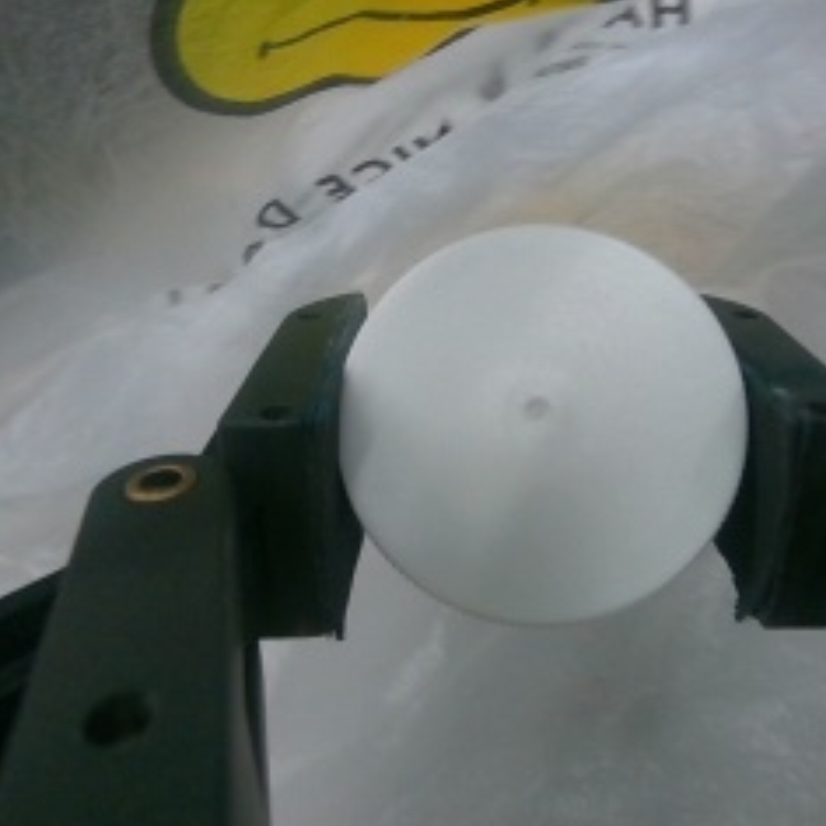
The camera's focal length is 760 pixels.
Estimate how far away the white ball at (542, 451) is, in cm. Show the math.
Physical size ≈ 4.9 cm
Edges: (542, 229), (542, 621)
Size in pixels = 621 - 229 = 392 px
Distance from the camera = focal length · physical size / size in pixels = 760 · 4.9 / 392 = 9.5 cm
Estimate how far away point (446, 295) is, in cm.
9.6
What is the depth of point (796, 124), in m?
0.23
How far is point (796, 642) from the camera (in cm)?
13.9
